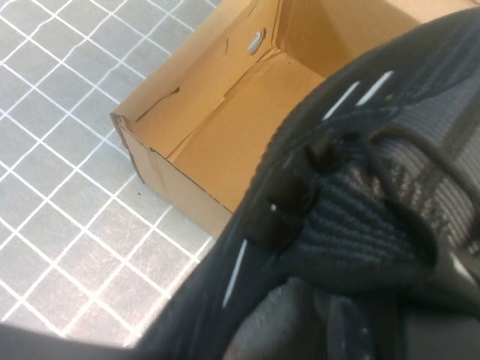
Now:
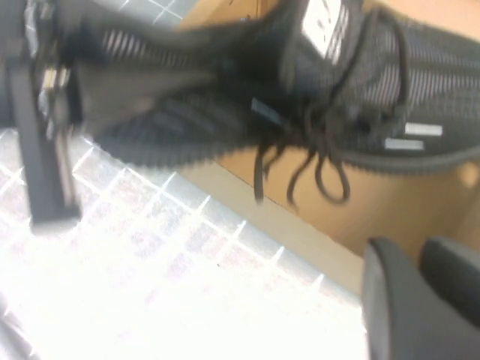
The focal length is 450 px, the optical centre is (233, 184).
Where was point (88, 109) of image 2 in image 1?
moved
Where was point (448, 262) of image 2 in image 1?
on the gripper
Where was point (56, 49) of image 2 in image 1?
moved
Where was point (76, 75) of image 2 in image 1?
moved
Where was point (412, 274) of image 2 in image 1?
on the gripper
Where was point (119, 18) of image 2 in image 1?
moved
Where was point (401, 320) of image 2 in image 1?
on the gripper
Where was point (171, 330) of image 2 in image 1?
out of view
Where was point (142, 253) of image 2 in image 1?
[127, 303]
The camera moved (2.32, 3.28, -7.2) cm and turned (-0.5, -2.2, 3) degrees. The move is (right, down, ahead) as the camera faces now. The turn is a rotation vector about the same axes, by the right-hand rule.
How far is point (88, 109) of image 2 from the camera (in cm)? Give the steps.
In image 1: it moved, so can't triangulate
Estimated depth ≈ 18.9 cm
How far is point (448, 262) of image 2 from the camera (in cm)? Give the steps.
In image 1: it moves with the camera, so can't triangulate
Estimated depth ≈ 10.2 cm
